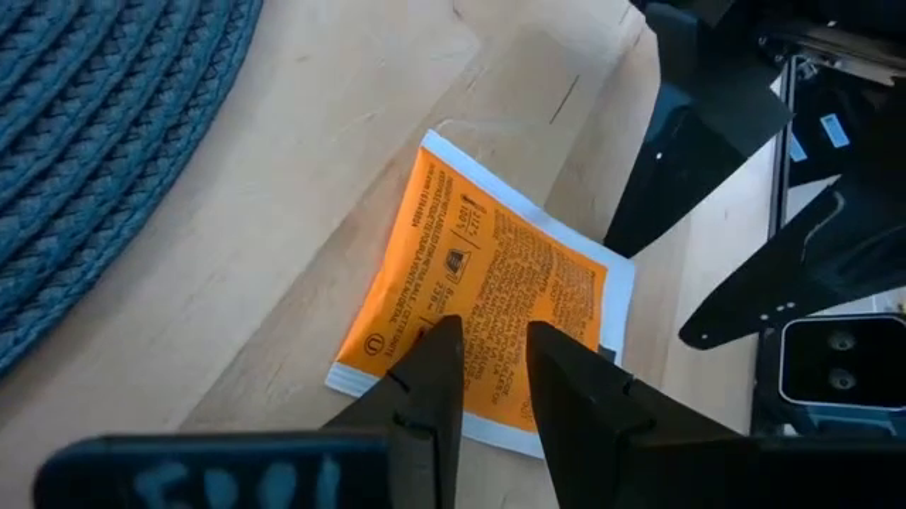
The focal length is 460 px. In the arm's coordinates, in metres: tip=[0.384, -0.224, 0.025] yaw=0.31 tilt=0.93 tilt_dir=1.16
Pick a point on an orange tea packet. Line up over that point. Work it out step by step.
Orange tea packet: pixel (482, 306)
Going straight down, the gripper lands at: (481, 341)
Gap right in the picture ~ 0.001 m
Gap up in the picture ~ 0.009 m
Picture right, in the arm's axes = (cos(yaw), sin(yaw)) = (cos(0.31), sin(0.31)) = (0.952, 0.305)
Picture up, in the arm's axes = (-sin(yaw), cos(yaw)) = (-0.305, 0.952)
Move = gap right * picture right + gap up * picture up = 0.001 * (0.952, 0.305) + 0.009 * (-0.305, 0.952) = (-0.002, 0.009) m
New position = tip + move = (0.384, -0.224) + (-0.002, 0.009) = (0.382, -0.215) m
Distance to move = sqrt((-0.002)**2 + 0.009**2) = 0.009 m
Lined up before moving (within 0.02 m)? 0.009 < 0.02, so yes
